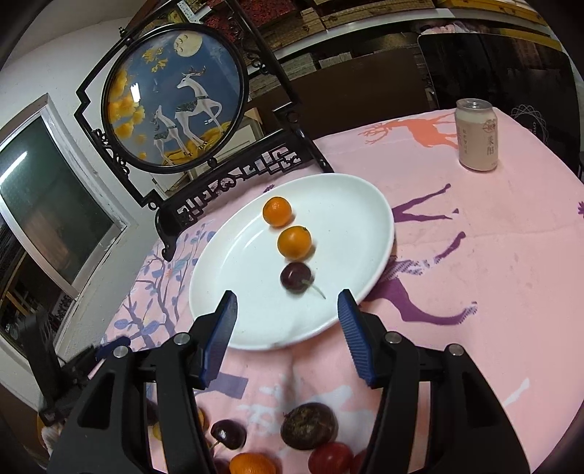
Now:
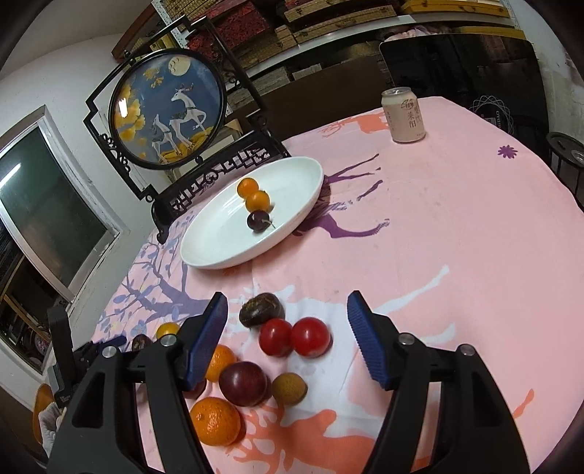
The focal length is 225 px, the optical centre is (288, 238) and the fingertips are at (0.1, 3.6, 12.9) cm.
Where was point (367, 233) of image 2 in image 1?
[451, 320]
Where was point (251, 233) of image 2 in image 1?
[285, 292]
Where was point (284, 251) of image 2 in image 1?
[337, 332]
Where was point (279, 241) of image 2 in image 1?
[332, 325]
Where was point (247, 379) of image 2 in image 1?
out of view
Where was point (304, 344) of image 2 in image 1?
out of view
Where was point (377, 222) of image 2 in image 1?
[462, 305]
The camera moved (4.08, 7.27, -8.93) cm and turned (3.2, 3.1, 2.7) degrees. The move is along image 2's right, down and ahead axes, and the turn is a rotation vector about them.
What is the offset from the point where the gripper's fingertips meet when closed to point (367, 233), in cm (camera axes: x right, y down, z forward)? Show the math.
Same point in image 1: (451, 320)
Lens distortion: too large to triangulate
Estimated depth ≈ 22.7 cm
Right of the camera ≈ 8.3 cm
Down from the camera ≈ -0.5 cm
From the fingertips = (right, down, depth) - fingertips = (8.3, -0.5, 22.7) - (0.1, 3.6, 12.9) = (8.2, -4.1, 9.8) cm
Between the fingers? no
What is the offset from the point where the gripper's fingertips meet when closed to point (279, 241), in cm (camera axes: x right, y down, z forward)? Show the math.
Same point in image 1: (332, 325)
Lens distortion: small
Without the rotation = (332, 325) rotated by (-3.2, -3.1, -2.7) degrees = (325, 337)
Shift in y = 337 - 241 = 96 px
Pixels from centre = 337 - 238 = 99 px
Depth = (focal length × move down - pixels from centre × move ahead) / shift = (225 × 7.27 - 99 × (-8.93)) / 96 = (1635.75 - (-884.07)) / 96 = 2519.82 / 96 = 26.2 cm
Right of the camera = (x - centre x) × depth / focal length = (279 - 288) × 26.2 / 225 = -1.0 cm
Down from the camera = (y - centre y) × depth / focal length = (241 - 238) × 26.2 / 225 = 0.3 cm
From the fingertips = (right, down, depth) - fingertips = (-1.0, 0.3, 26.2) - (0.1, 3.6, 12.9) = (-1.1, -3.3, 13.3) cm
Between the fingers? no
